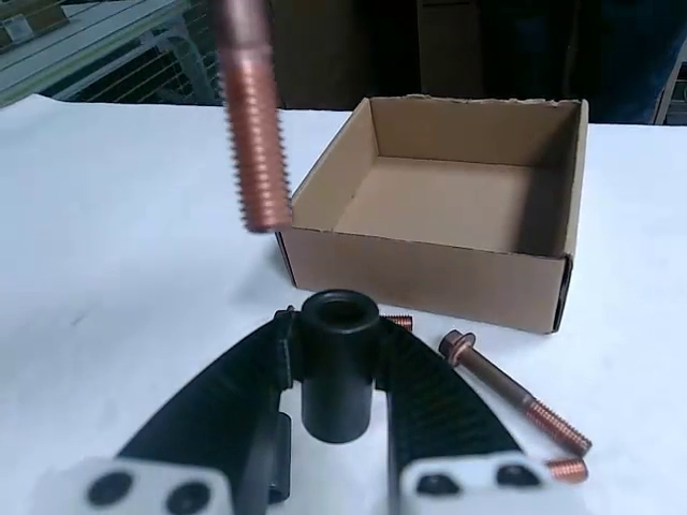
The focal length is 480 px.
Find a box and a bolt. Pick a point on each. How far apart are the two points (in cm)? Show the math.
Box: at (437, 206), depth ≈ 37.6 cm
Bolt: at (456, 346), depth ≈ 25.9 cm
Gap in the image plane ≈ 8.8 cm
Depth gap = 37.6 - 25.9 = 11.7 cm
Total distance = √(gap in the image plane² + depth gap²) = √(8.8² + 11.7²) = 14.6 cm
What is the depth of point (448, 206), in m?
0.375
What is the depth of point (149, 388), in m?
0.268
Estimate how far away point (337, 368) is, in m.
0.131
